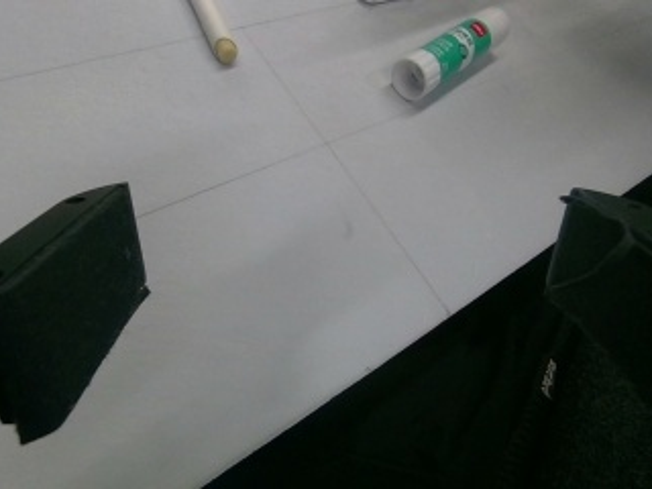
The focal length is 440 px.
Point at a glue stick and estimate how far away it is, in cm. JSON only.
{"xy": [449, 53], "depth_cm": 25.6}
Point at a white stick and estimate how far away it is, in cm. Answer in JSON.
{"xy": [219, 35], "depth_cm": 23.6}
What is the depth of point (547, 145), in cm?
27.8
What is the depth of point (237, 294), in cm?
18.7
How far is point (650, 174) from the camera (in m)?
0.292
